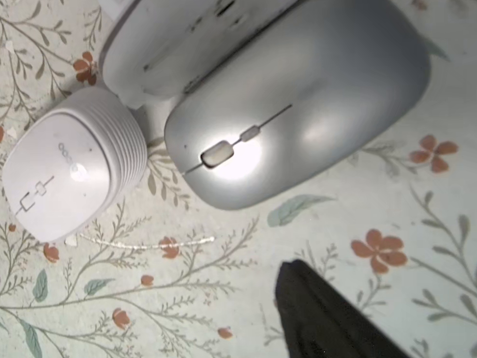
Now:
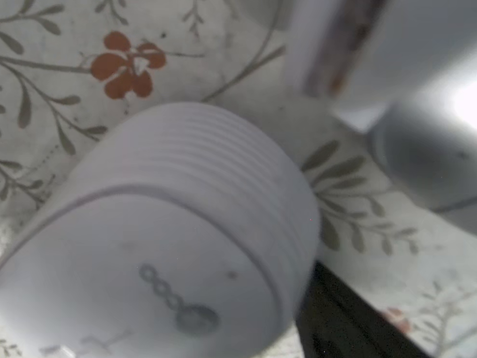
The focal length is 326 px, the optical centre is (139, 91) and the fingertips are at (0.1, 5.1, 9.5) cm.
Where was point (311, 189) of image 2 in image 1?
[147, 153]
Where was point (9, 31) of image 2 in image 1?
[46, 34]
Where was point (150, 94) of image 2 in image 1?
[94, 85]
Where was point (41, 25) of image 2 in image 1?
[59, 37]
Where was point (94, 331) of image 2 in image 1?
[40, 178]
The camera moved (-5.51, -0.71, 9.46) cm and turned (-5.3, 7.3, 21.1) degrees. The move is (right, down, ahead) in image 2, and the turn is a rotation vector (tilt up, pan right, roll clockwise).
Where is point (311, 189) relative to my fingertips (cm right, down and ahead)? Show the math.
In image 1: (147, 153)
Lens distortion: small
Without the rotation = (147, 153) rotated by (5.3, -7.3, -21.1) degrees = (123, 123)
Disparity in x = 123 - 311 = -188 px
Pixels from centre = 123 - 139 = -16 px
Depth = (focal length * move right - pixels from centre * move ahead) / disparity = (326 * (-5.51) - (-16) * 9.46) / (-188) = (-1796.26 - (-151.36)) / (-188) = -1644.9 / (-188) = 8.7 cm
Right of the camera ≈ 4.7 cm
Down from the camera ≈ 2.5 cm
From the fingertips = (right, down, depth) - fingertips = (4.7, 2.5, 8.7) - (0.1, 5.1, 9.5) = (4.6, -2.6, -0.8) cm
Would closing now pinch that exact spot? no
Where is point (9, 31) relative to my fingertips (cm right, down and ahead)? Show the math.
In image 1: (46, 34)
Lens distortion: small
Without the rotation = (46, 34) rotated by (5.3, -7.3, -21.1) degrees = (-23, 47)
Disparity in x = -23 - 9 = -32 px
Pixels from centre = -23 - 139 = -162 px
Depth = (focal length * move right - pixels from centre * move ahead) / disparity = (326 * (-5.51) - (-162) * 9.46) / (-32) = (-1796.26 - (-1532.52)) / (-32) = -263.74 / (-32) = 8.2 cm
Right of the camera ≈ -3.3 cm
Down from the camera ≈ -1.4 cm
From the fingertips = (right, down, depth) - fingertips = (-3.3, -1.4, 8.2) - (0.1, 5.1, 9.5) = (-3.4, -6.5, -1.3) cm
Would closing now pinch that exact spot? no
